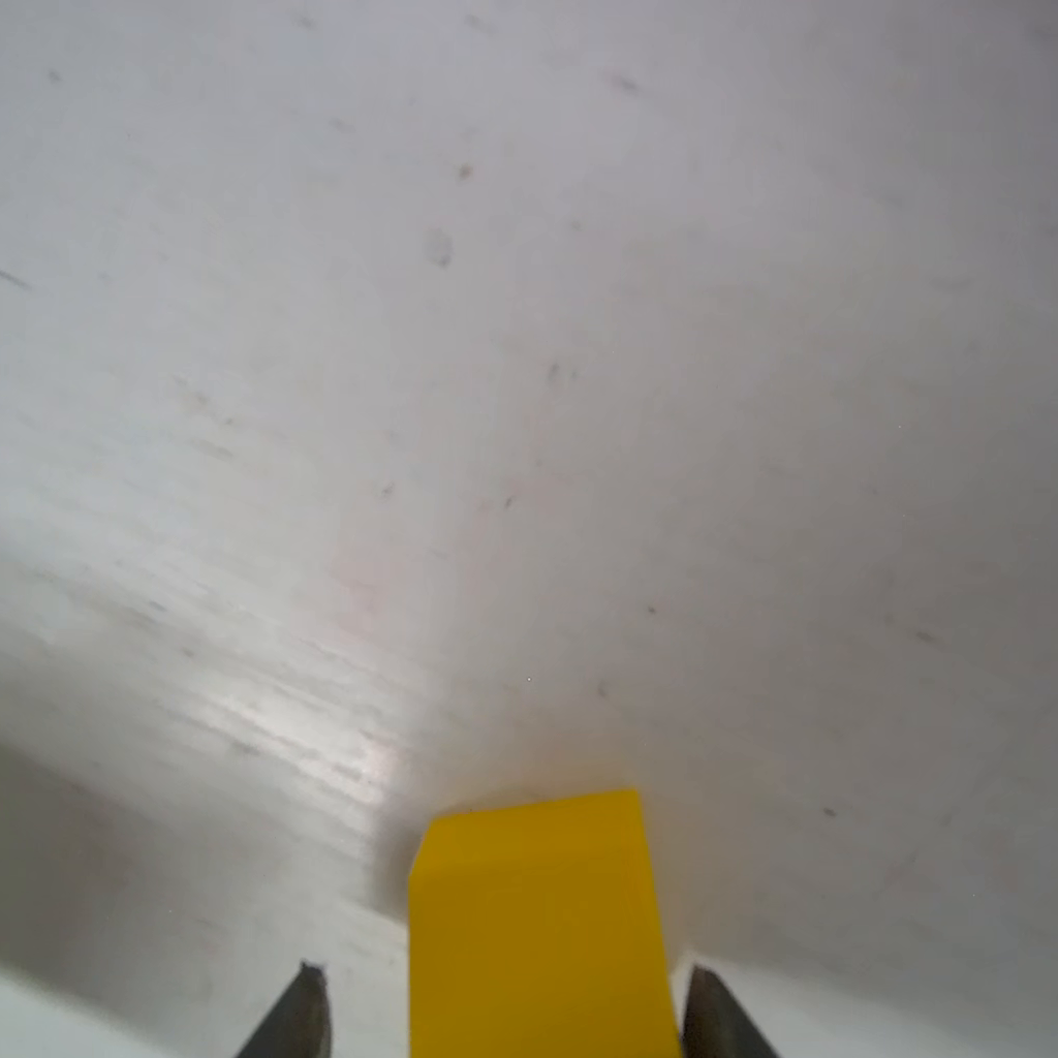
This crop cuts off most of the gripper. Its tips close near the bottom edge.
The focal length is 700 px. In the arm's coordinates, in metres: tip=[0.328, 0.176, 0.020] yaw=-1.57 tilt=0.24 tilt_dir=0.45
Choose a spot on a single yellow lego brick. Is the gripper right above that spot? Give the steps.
Single yellow lego brick: pixel (536, 966)
Where the gripper would land: (495, 1013)
Error right in the image ~ 0.006 m
Error up in the image ~ 0.016 m
Image right, in the arm's axes = (cos(yaw), sin(yaw)) = (cos(-1.57), sin(-1.57)) = (0.001, -1.000)
Image up, in the arm's axes = (-sin(yaw), cos(yaw)) = (1.000, 0.001)
Move = error right * image right + error up * image up = 0.006 * (0.001, -1.000) + 0.016 * (1.000, 0.001) = (0.016, -0.006) m
Goal = tip + move = (0.328, 0.176) + (0.016, -0.006) = (0.344, 0.170) m
Length of the move = sqrt(0.016**2 + (-0.006)**2) = 0.017 m
Lined up (within 0.02 m)? 0.017 < 0.02, so yes
